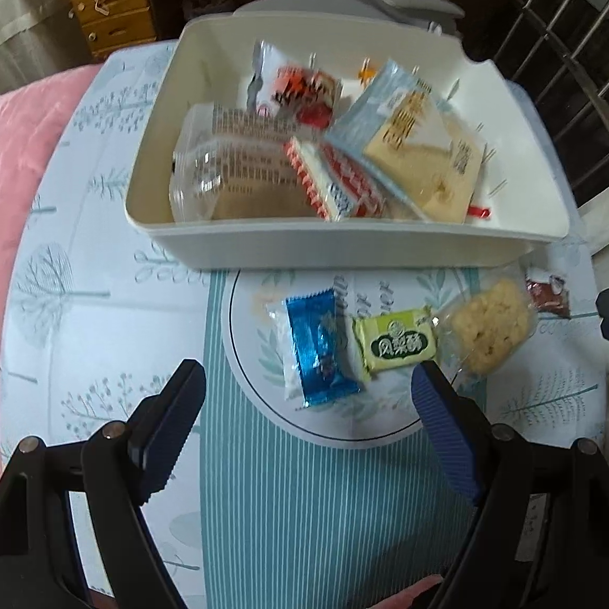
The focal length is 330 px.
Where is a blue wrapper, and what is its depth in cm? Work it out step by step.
Location: (311, 314)
Edge pixels: (311, 295), (333, 400)
Size in pixels = sqrt((333 - 311)^2 + (400 - 295)^2) = 107 px
Actual size: about 7.2 cm
Depth = focal length * actual size / size in pixels = 330 * 7.2 / 107 = 22.2 cm
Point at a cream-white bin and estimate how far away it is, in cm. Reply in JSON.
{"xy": [211, 62], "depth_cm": 26.7}
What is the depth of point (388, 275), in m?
0.240
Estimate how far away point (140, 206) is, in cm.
16.4
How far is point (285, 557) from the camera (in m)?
0.169
